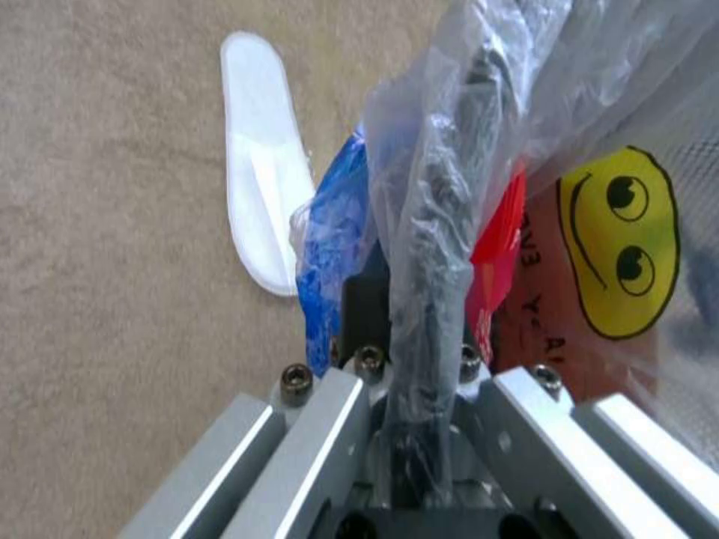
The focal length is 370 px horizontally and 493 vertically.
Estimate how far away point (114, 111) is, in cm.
36.6
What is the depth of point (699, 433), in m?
0.180
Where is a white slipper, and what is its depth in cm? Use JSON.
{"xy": [268, 171], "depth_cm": 42.2}
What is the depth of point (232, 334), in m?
0.353
